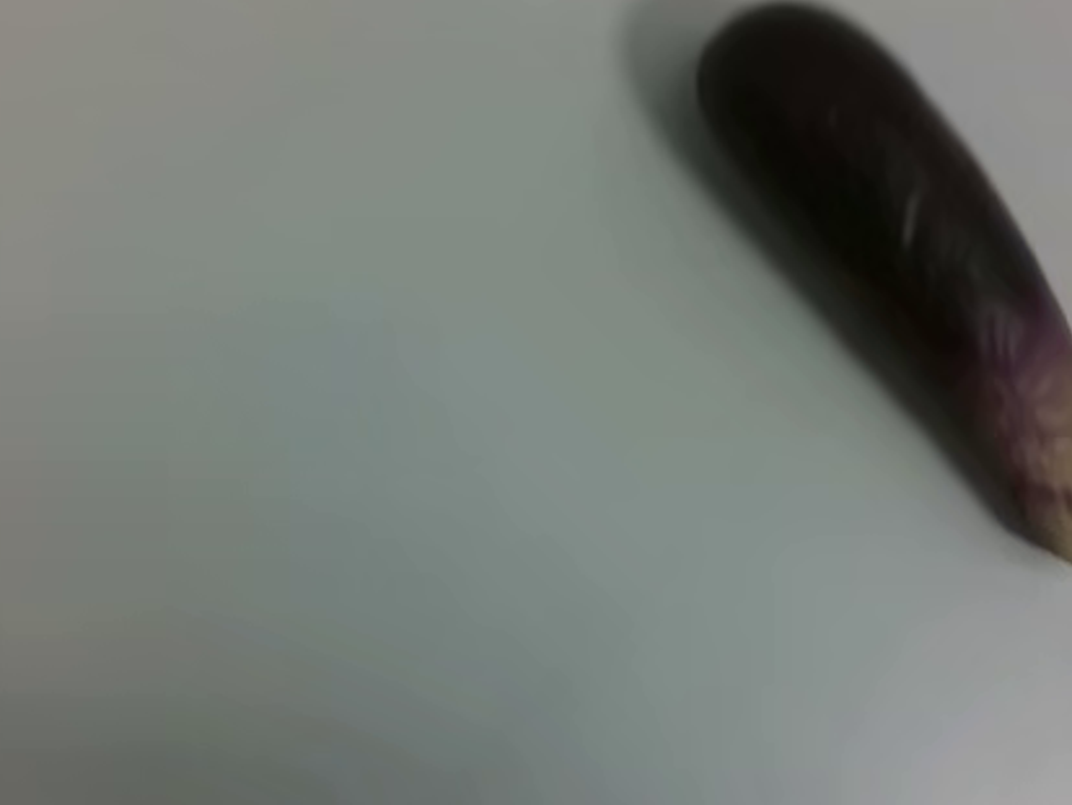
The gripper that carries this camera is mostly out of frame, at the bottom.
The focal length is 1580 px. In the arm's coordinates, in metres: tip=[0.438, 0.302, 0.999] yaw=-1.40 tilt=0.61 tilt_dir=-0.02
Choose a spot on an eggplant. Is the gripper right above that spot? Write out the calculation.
Eggplant: pixel (912, 267)
Where the gripper would land: (387, 722)
Error right in the image: about 0.115 m
Error up in the image: about 0.095 m
Image right, in the arm's axes = (cos(yaw), sin(yaw)) = (cos(-1.40), sin(-1.40)) = (0.170, -0.985)
Image up, in the arm's axes = (-sin(yaw), cos(yaw)) = (0.985, 0.170)
Move = error right * image right + error up * image up = 0.115 * (0.170, -0.985) + 0.095 * (0.985, 0.170) = (0.113, -0.097) m
Goal = tip + move = (0.438, 0.302) + (0.113, -0.097) = (0.551, 0.205) m
Length of the move = sqrt(0.113^2 + (-0.097)^2) = 0.149 m
Lined up (within 0.02 m)? 0.149 >= 0.02, so no
